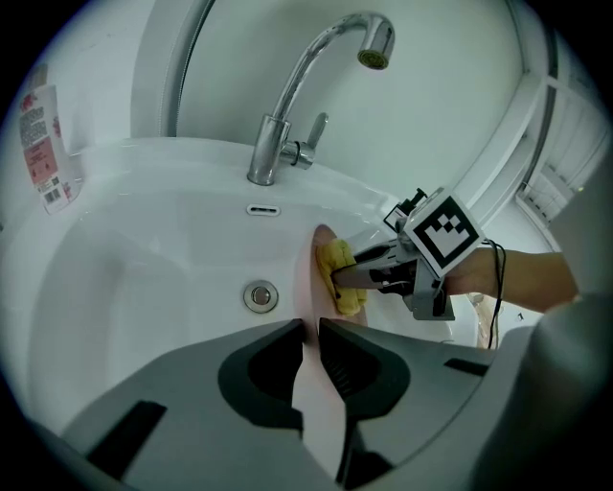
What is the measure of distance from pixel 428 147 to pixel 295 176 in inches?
26.93

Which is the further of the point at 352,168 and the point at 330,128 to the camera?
the point at 352,168

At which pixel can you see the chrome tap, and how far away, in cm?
(286, 126), 17.1 cm

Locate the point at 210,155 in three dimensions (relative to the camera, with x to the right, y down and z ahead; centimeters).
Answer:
(-17.0, -15.8, 19.9)

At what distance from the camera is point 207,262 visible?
0.227m

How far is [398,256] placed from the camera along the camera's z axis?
0.496ft

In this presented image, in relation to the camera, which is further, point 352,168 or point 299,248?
point 352,168

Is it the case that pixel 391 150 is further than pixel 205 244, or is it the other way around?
pixel 391 150

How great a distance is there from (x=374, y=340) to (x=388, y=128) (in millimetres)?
589

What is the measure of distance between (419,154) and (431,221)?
65.0 cm

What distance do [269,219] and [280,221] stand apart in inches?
0.76

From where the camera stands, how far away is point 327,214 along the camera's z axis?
28.1cm

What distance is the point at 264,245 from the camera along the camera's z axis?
0.862 ft

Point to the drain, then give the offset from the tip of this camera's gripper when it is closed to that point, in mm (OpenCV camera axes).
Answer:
(259, 295), offset (-97, 37, 139)

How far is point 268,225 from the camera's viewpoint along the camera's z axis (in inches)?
9.58

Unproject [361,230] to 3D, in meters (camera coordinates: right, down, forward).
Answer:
(0.137, -0.041, 0.357)

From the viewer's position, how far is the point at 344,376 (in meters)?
0.071

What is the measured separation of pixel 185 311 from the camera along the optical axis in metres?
0.175

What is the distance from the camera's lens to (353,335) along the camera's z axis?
75 millimetres
